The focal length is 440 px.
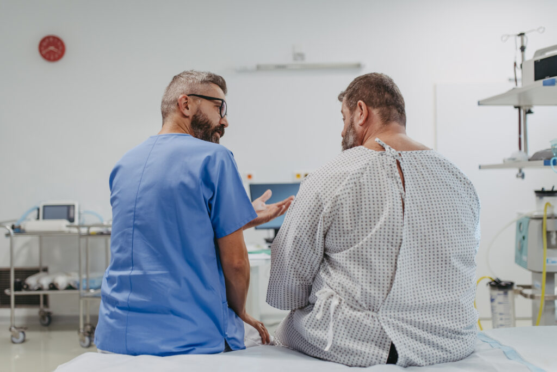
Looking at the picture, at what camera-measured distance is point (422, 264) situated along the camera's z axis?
1128 mm

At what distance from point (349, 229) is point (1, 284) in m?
3.81

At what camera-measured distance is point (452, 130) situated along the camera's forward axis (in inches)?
150

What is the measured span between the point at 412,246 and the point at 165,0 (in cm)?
350

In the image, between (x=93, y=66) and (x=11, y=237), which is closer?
(x=11, y=237)

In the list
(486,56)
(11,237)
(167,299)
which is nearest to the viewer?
(167,299)

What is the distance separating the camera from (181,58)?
12.7 ft

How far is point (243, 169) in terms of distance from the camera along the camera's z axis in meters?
3.89

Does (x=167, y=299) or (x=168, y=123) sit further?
(x=168, y=123)

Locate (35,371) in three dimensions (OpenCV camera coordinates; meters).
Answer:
(-1.47, 1.12, 2.68)

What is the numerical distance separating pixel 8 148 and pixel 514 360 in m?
4.07

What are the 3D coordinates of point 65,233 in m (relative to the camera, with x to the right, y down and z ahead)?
(-1.62, 0.36, 3.37)

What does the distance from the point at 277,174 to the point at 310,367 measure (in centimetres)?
286

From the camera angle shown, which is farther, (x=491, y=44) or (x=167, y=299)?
(x=491, y=44)

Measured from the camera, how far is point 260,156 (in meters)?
3.89

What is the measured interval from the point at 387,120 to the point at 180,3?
311 cm

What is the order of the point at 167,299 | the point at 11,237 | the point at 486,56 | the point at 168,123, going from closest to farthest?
the point at 167,299
the point at 168,123
the point at 11,237
the point at 486,56

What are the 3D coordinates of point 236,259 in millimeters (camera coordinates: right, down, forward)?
(-118, 207, 1257)

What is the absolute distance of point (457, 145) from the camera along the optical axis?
12.5ft

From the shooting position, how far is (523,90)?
2197 mm

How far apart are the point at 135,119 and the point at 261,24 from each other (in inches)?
53.8

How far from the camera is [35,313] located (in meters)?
3.84

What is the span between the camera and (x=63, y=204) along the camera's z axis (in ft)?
11.8
